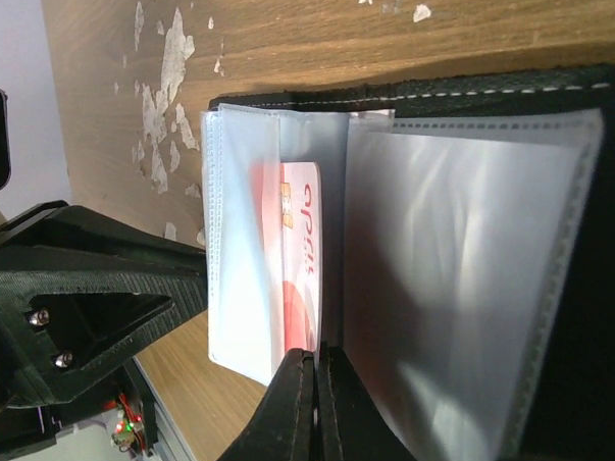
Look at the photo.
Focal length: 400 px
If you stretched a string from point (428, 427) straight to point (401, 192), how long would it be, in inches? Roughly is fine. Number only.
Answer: 2
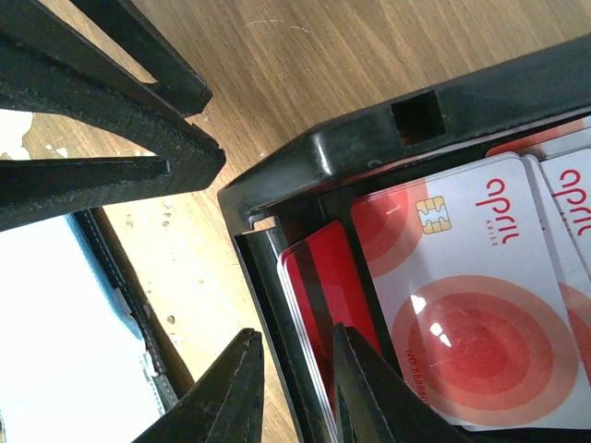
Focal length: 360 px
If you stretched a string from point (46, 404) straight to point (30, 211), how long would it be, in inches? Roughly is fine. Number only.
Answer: 6
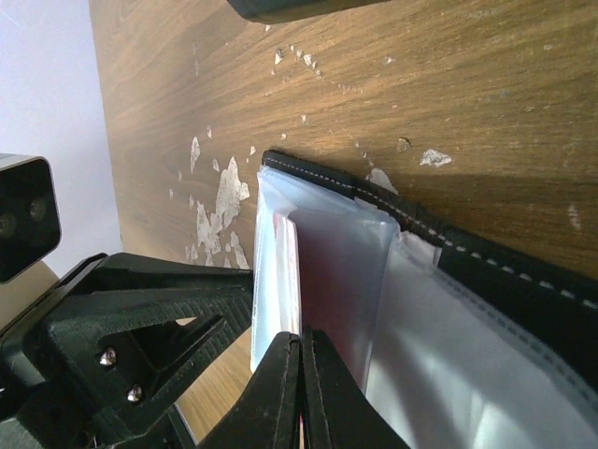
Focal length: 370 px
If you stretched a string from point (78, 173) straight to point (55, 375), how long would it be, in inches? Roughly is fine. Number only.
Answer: 21
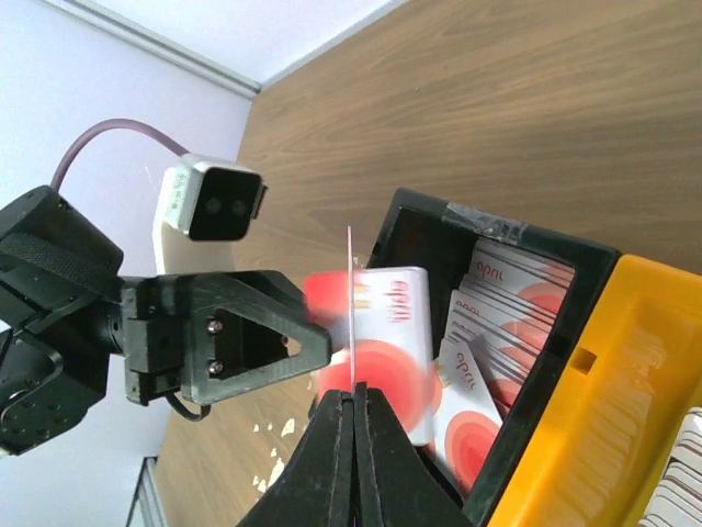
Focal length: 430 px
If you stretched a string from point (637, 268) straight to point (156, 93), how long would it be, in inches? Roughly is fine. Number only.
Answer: 31
